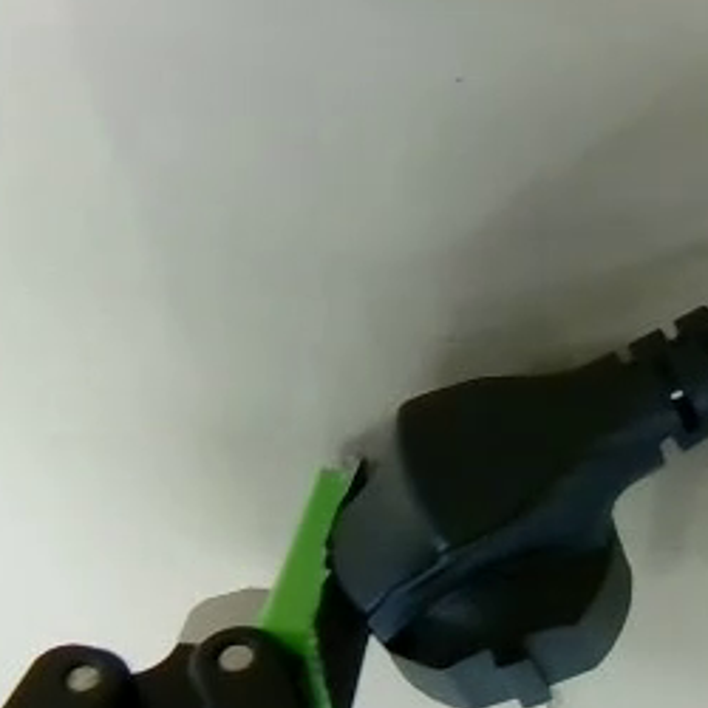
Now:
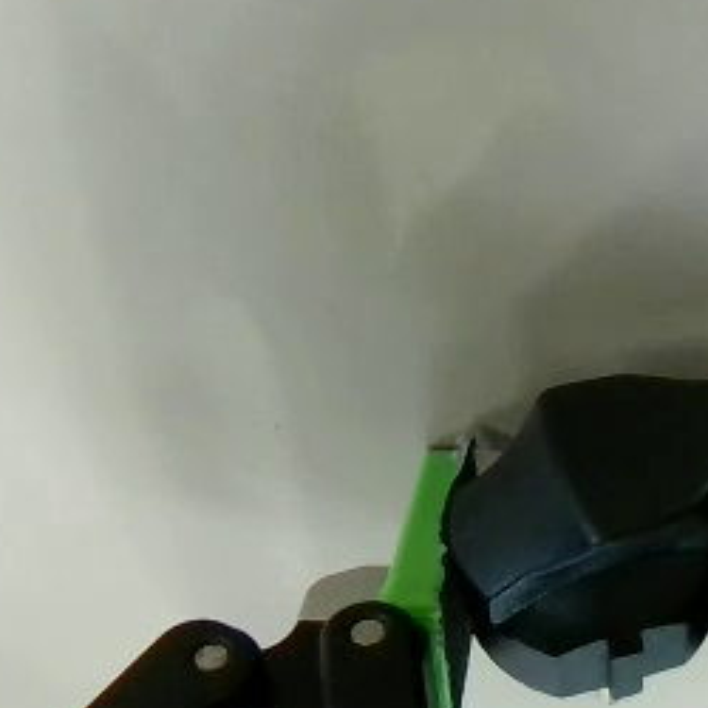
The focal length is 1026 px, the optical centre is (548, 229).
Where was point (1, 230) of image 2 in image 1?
[187, 562]
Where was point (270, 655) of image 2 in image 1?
on the gripper
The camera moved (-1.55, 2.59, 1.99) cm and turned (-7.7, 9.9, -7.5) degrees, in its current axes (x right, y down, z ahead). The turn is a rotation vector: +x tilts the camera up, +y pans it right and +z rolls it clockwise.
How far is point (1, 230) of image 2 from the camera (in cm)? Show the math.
Same point in image 1: (187, 562)
Lens distortion: too large to triangulate
Estimated depth ≈ 13.9 cm
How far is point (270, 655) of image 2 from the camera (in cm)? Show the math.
Same point in image 1: it moves with the camera, so can't triangulate
Estimated depth ≈ 10.1 cm
